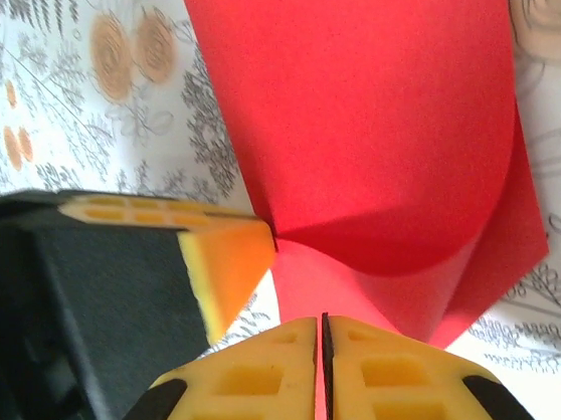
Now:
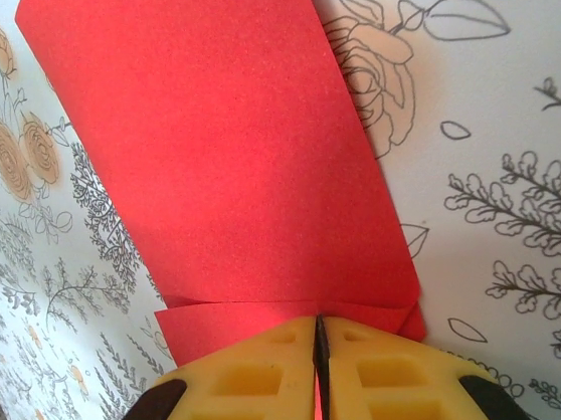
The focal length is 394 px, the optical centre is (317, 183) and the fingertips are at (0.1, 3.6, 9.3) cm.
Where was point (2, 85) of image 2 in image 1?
out of view
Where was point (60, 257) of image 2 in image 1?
[144, 161]
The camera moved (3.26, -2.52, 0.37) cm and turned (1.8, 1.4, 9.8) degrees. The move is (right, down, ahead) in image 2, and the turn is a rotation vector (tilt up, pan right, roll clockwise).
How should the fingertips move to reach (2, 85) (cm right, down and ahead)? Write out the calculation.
In image 1: out of view, so can't triangulate
Depth ≈ 16.1 cm
Right of the camera ≈ -13.1 cm
Down from the camera ≈ -4.1 cm
From the fingertips = (right, down, depth) − fingertips = (-13.1, -4.1, 16.1) − (0.1, 3.6, 9.3) = (-13.2, -7.7, 6.8) cm
Between the fingers? no
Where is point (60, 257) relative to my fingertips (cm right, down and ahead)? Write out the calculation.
In image 1: (144, 161)
Lens distortion: small
With the camera's turn undone = (144, 161) rotated by (-1.8, -1.4, -9.8) degrees = (132, 204)
Disparity in x = 132 − 60 = 72 px
Pixels from centre = 132 − 317 = -185 px
Depth = (focal length × move right − pixels from centre × move ahead) / disparity = (394 × 3.26 − (-185) × 0.37) / 72 = (1284.44 − (-68.45)) / 72 = 1352.89 / 72 = 18.8 cm
Right of the camera ≈ -12.4 cm
Down from the camera ≈ 3.6 cm
From the fingertips = (right, down, depth) − fingertips = (-12.4, 3.6, 18.8) − (0.1, 3.6, 9.3) = (-12.5, 0.0, 9.5) cm
Between the fingers? no
